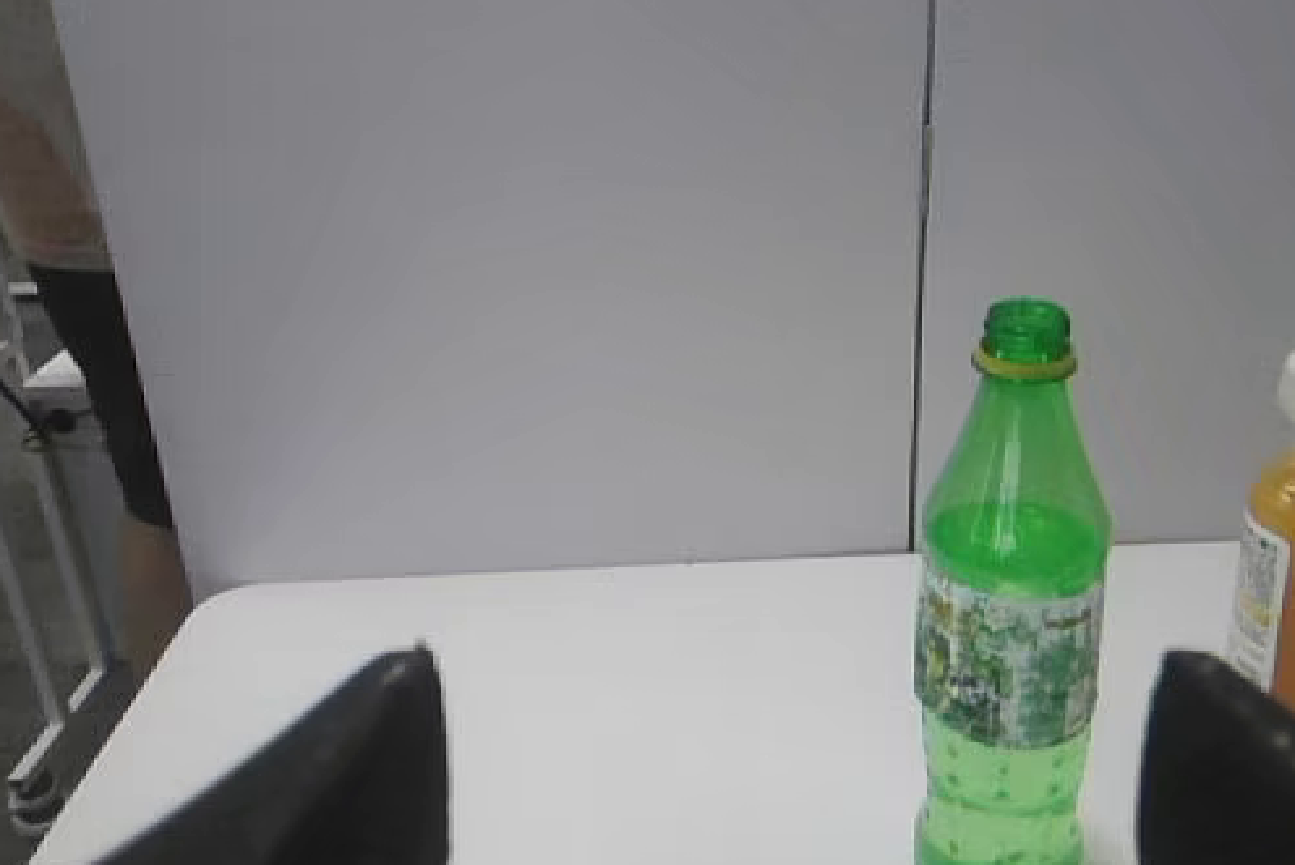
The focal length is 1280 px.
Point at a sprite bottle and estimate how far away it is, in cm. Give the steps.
Location: (1016, 531)
Edge pixels: (916, 620), (1096, 630)
Size in the image = sqrt((1096 - 916)^2 + (630 - 620)^2) = 180 px
True size ≈ 5.6 cm
Depth = focal length * true size / size in the image = 1280 * 5.6 / 180 = 39.8 cm
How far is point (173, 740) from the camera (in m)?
0.54
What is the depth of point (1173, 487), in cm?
70.1
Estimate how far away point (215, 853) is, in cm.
8.2
